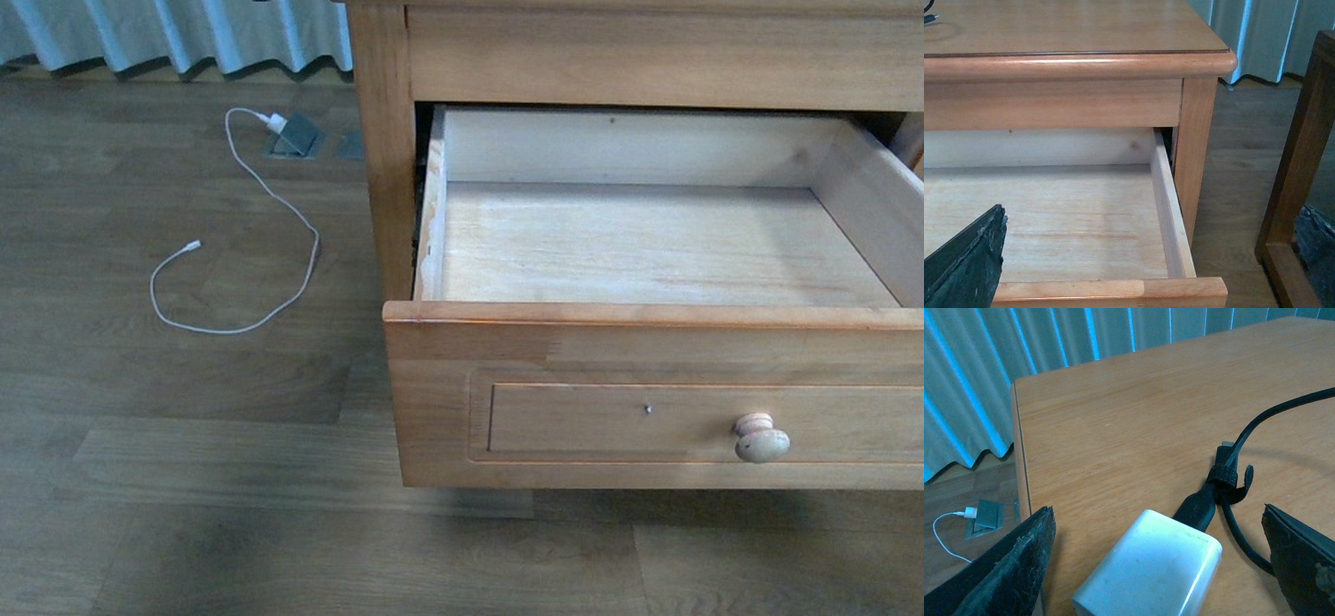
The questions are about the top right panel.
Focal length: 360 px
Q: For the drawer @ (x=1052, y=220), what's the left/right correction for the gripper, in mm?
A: Left: 86 millimeters.
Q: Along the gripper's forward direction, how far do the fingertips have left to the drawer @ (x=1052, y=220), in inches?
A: 9.8 inches.
